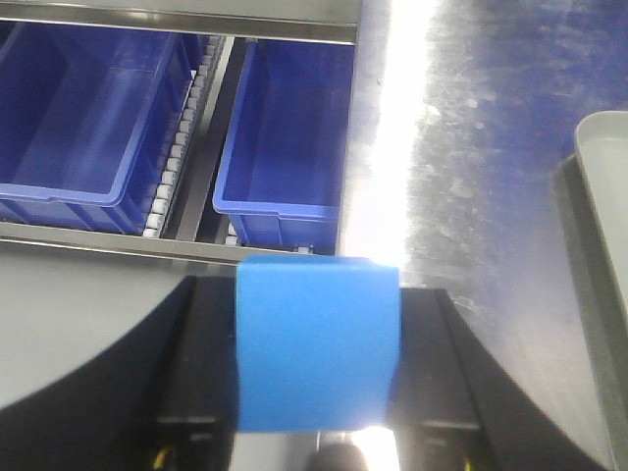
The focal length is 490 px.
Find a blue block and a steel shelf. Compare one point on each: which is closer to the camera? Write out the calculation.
Blue block: at (319, 343), depth ≈ 9.6 cm
Steel shelf: at (99, 238), depth ≈ 91.9 cm
Compare the depths: 9.6 < 91.9
Answer: blue block
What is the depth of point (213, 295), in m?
0.110
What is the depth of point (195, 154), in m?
1.009
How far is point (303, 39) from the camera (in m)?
0.573
